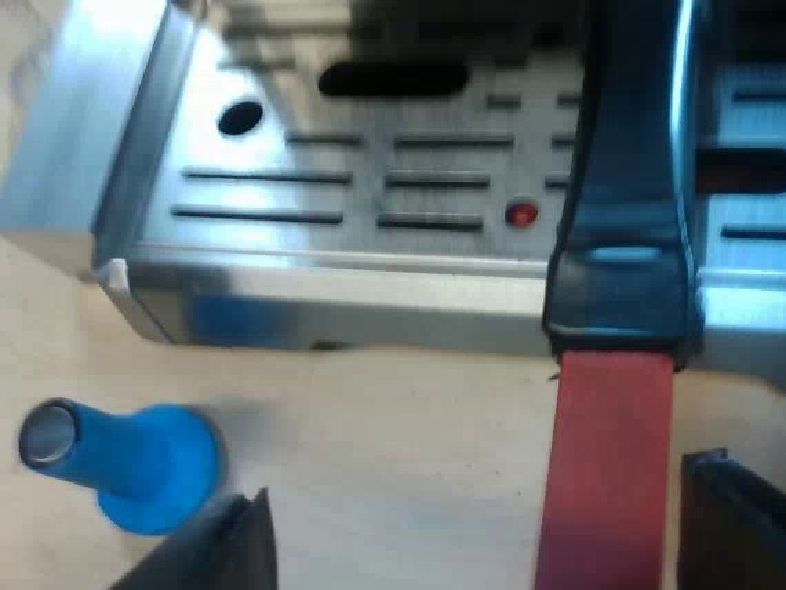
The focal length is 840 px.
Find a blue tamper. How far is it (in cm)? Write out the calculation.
Position in the image: (152, 461)
Edge pixels: (23, 462), (218, 473)
Apparent size = sqrt((218 - 23)**2 + (473 - 462)**2) = 195 px
Actual size ~ 6.8 cm
Distance from the camera = focal length * actual size / apparent size = 840 * 6.8 / 195 = 29.3 cm
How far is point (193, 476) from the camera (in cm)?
31.4
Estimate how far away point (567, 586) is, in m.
0.131
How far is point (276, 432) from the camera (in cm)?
32.8
